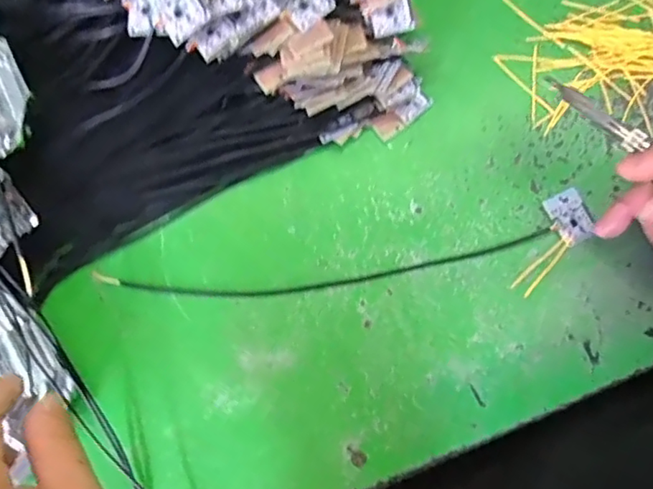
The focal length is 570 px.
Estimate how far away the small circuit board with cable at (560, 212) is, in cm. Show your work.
Edges: (104, 283), (583, 199)
Actual span ≈ 29.4 cm
Span in pixels = √((583 - 104)² + (283 - 199)²) = 486 px
Distance from the camera = focal length × actual span / span in pixels = 570 × 29.4 / 486 = 34.5 cm
